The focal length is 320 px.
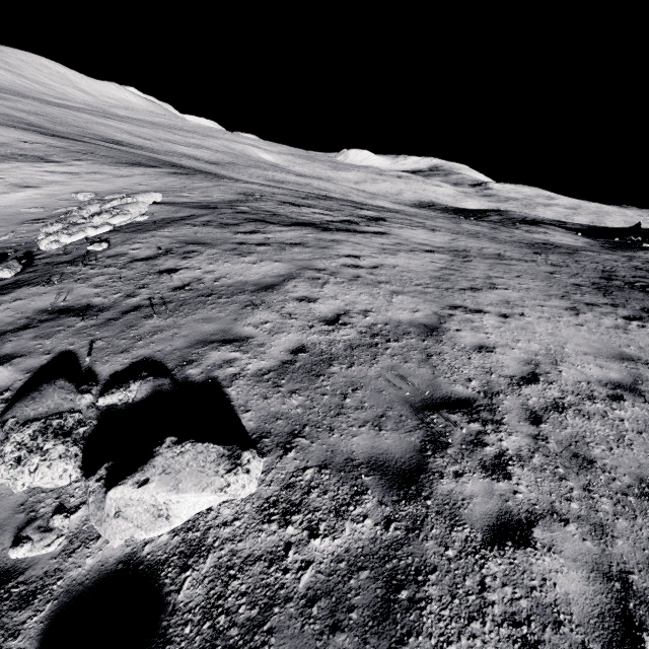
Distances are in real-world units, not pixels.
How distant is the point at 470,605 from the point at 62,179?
2554 centimetres

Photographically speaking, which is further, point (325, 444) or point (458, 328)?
point (458, 328)

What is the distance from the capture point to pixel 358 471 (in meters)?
3.98

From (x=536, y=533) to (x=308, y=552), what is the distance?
2471 mm

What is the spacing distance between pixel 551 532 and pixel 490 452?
106 centimetres

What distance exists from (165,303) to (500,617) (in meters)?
7.81

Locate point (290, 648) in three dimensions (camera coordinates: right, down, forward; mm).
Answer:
(-280, 2672, 2676)

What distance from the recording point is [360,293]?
8.57 m

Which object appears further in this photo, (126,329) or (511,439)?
(126,329)

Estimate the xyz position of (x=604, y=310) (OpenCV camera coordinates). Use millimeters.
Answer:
(9181, -448, 10625)

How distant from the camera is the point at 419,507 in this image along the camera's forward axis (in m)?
3.61

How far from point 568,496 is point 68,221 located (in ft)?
54.6

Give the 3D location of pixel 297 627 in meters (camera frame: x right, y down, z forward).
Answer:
(-0.23, 2.61, 2.79)

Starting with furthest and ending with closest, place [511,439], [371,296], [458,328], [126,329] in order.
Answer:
[371,296] → [458,328] → [126,329] → [511,439]

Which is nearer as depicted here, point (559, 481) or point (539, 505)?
point (539, 505)

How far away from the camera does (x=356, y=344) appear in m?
6.62

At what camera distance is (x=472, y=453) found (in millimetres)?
4371

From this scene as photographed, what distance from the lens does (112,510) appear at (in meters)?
3.25

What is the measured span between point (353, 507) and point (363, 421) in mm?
1306

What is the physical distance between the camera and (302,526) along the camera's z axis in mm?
3451

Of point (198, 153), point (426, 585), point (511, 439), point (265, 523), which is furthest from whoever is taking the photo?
point (198, 153)

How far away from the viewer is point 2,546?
3324mm

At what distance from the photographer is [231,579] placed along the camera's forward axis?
3094 mm
